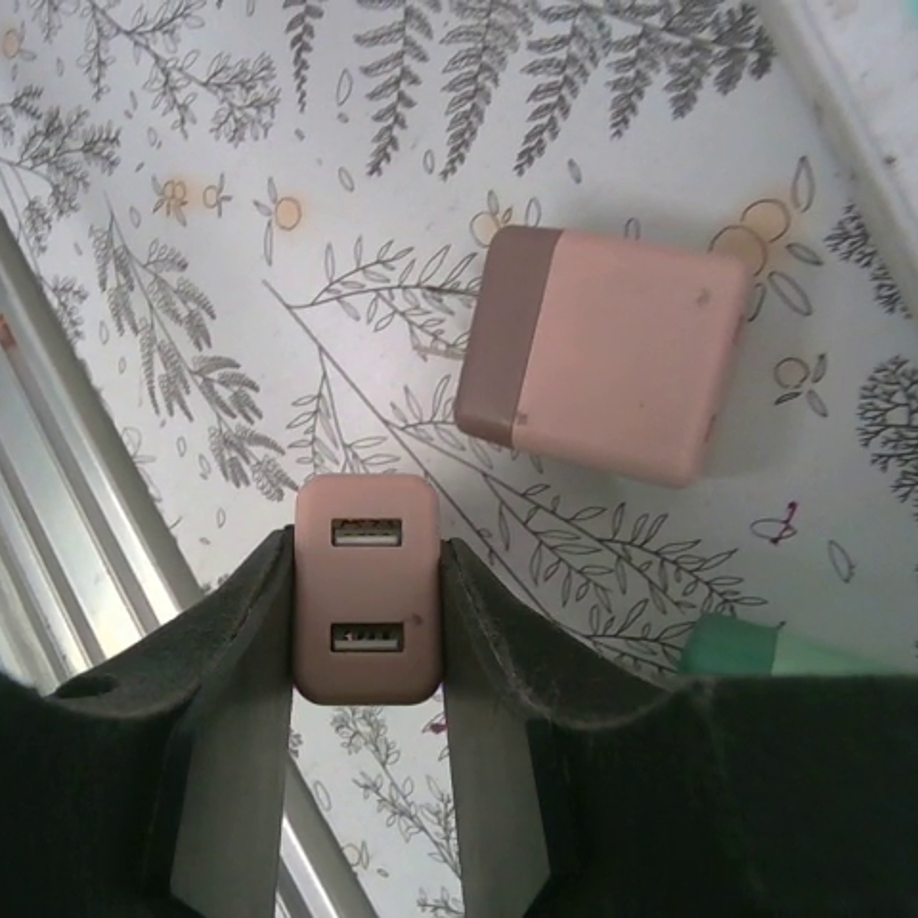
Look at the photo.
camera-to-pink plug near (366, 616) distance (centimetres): 12.8
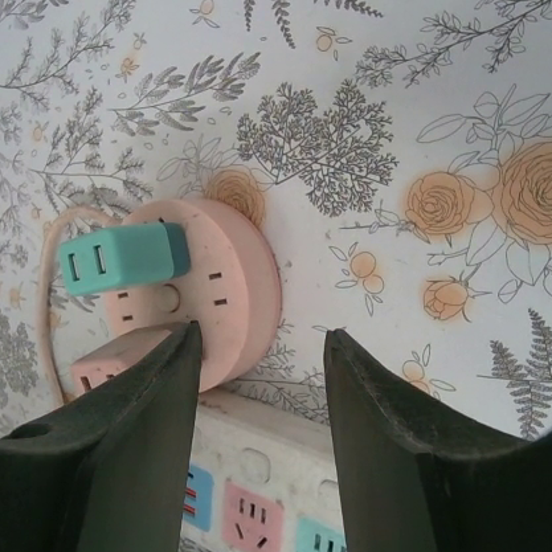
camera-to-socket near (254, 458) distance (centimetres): 24.5
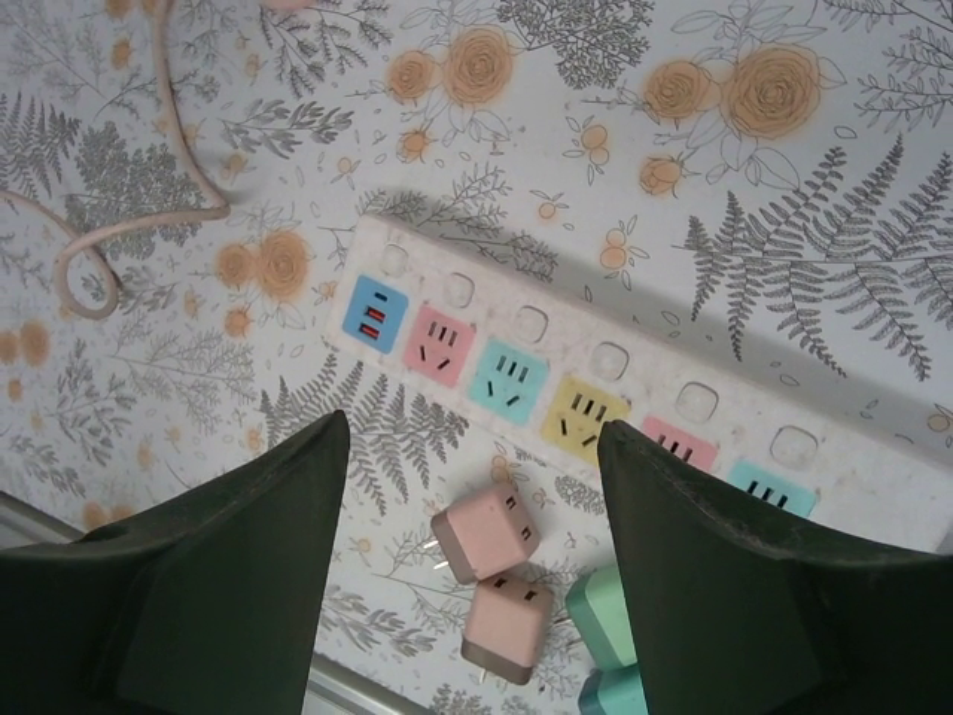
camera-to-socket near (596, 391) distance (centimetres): 27.2
